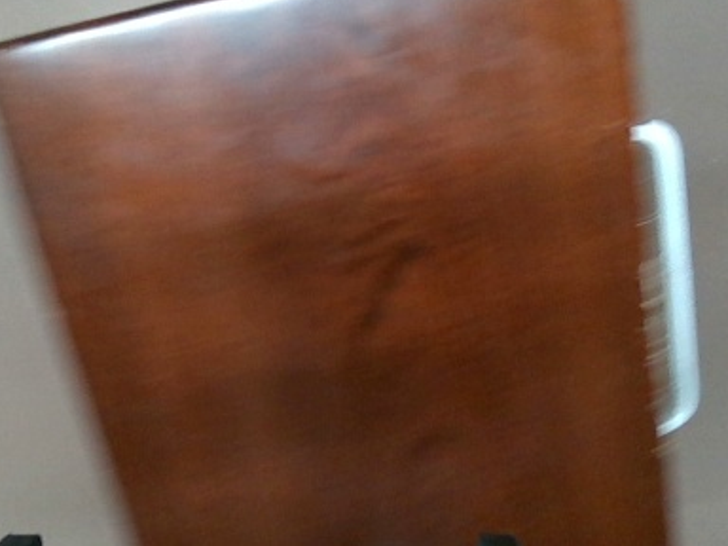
Looking through the camera, the point at (209, 143) is about 29.5 cm away.
Looking through the camera, the point at (101, 264) is about 30.7 cm away.
Looking through the camera, the point at (636, 499) is about 34.8 cm away.
Looking through the camera, the point at (397, 54) is about 29.0 cm away.
Looking through the camera, the point at (571, 129) is about 30.1 cm away.
